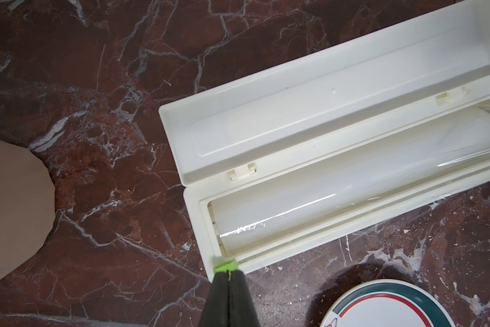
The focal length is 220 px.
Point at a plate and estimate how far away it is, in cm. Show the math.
Pixel: (386, 319)
Edges: (324, 317), (450, 317)
Size in pixels = 450 - 324 = 126 px
Physical size: about 15.3 cm
Depth = focal length * physical size / size in pixels = 220 * 15.3 / 126 = 26.7 cm
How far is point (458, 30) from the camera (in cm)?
21.4
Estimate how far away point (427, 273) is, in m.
0.287
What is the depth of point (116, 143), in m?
0.289
